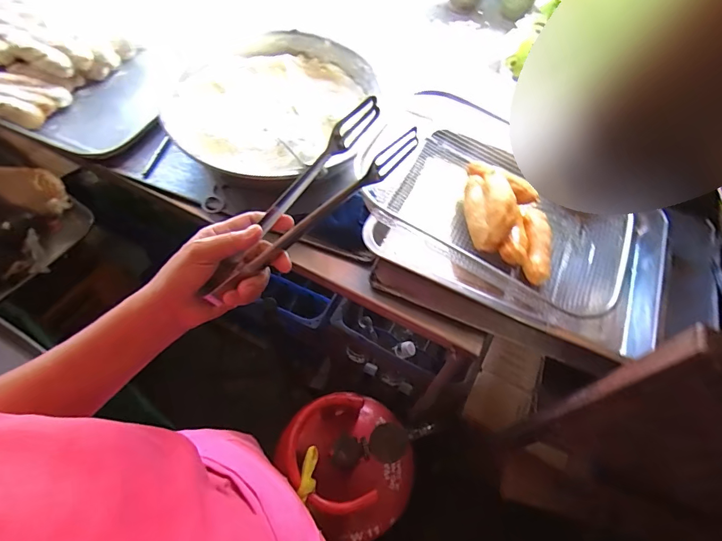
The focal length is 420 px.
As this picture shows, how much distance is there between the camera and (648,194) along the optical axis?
0.82 meters

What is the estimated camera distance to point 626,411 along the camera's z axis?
0.42m

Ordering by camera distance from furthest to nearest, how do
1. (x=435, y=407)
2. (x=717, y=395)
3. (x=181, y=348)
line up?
1. (x=181, y=348)
2. (x=435, y=407)
3. (x=717, y=395)

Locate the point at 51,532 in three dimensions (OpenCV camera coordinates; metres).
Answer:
(-0.148, 0.126, 0.202)

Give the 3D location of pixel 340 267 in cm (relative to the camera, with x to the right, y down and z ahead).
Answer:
(-2.9, -0.4, 59.5)

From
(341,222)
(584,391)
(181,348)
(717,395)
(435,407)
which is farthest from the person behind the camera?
(181,348)

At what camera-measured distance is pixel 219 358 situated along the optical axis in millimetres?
1182

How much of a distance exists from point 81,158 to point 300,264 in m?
0.36

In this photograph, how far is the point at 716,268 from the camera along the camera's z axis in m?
0.58

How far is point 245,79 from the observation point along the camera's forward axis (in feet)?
2.18

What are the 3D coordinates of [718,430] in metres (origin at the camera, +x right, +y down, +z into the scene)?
(0.319, 0.143, 0.376)

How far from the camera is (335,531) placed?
0.81 metres

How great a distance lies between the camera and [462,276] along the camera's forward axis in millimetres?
581

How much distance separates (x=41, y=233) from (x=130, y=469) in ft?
2.33

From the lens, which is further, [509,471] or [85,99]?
[509,471]

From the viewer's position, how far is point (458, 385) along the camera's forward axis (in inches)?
31.47

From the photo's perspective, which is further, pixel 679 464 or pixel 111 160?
pixel 111 160

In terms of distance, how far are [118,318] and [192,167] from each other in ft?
1.16

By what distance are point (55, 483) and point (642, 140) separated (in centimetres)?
93.7

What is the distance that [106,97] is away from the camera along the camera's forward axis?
0.69m

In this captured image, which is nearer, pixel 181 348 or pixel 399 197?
pixel 399 197

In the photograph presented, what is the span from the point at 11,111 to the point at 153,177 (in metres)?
0.22

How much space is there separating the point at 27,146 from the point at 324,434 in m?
0.85
